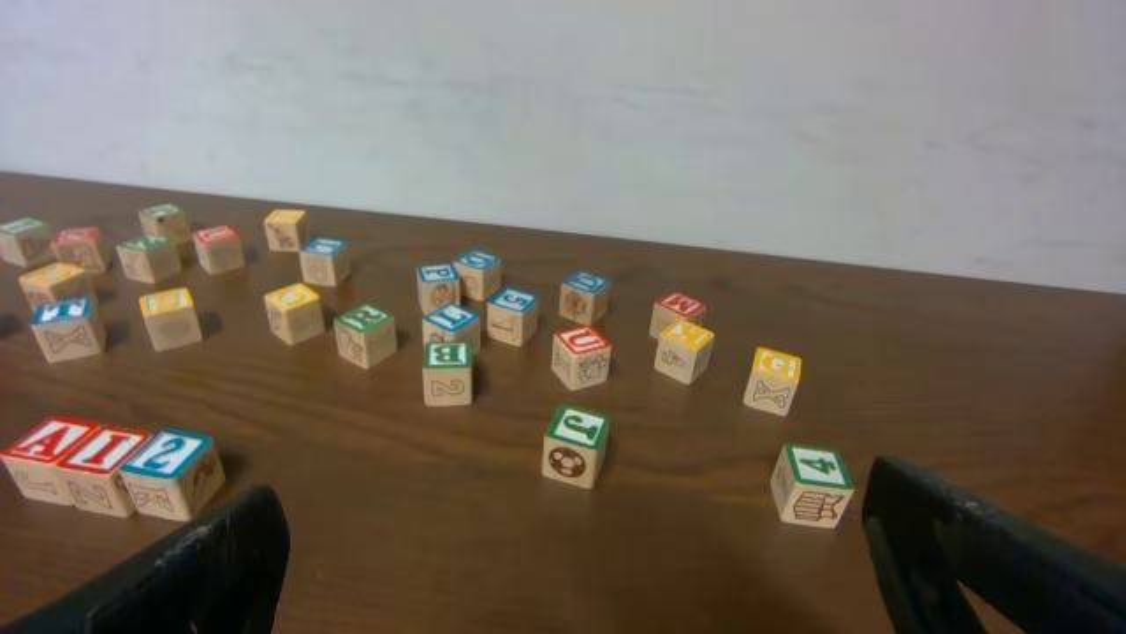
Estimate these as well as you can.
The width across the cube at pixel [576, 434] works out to 0.033 metres.
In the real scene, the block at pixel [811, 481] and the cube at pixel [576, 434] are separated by 0.125 metres, point to point.
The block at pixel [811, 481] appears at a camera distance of 0.294 metres.
